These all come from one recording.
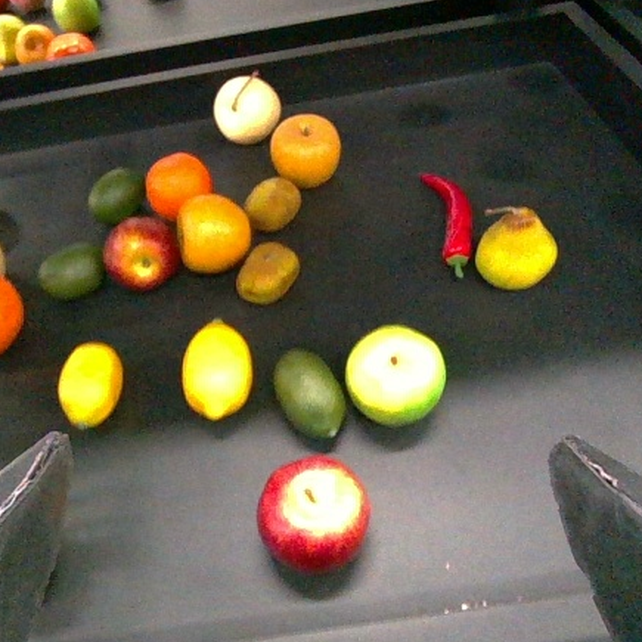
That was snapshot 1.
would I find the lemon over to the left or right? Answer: left
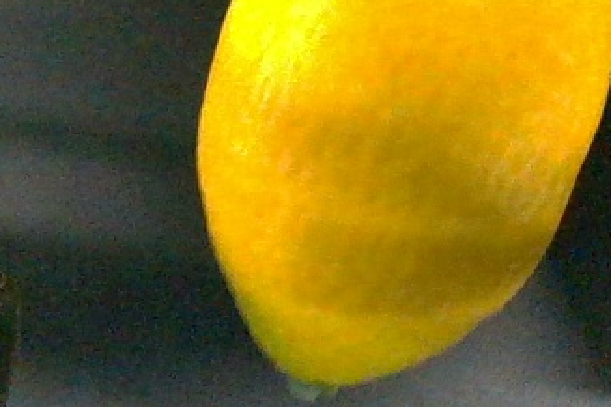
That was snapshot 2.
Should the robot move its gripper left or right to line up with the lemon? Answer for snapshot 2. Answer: right
